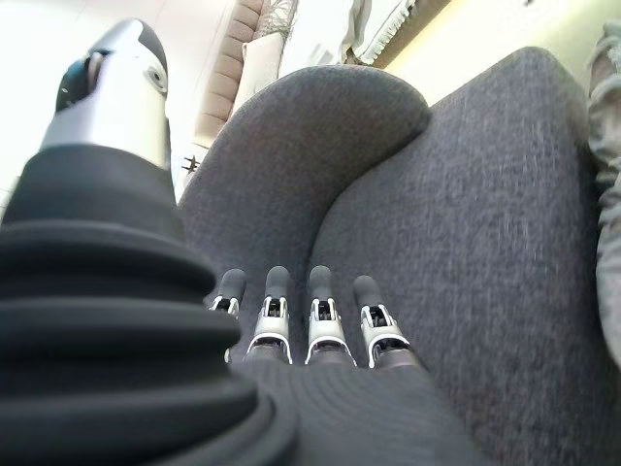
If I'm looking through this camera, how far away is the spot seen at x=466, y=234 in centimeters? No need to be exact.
42 centimeters
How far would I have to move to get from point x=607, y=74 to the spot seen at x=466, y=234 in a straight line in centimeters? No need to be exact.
24 centimeters
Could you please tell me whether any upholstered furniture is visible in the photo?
Yes, there is.
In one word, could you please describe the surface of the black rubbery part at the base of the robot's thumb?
Ridged
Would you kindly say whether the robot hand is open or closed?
It is open.
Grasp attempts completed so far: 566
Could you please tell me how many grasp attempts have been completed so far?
So far, 566 grasp attempts have been completed.
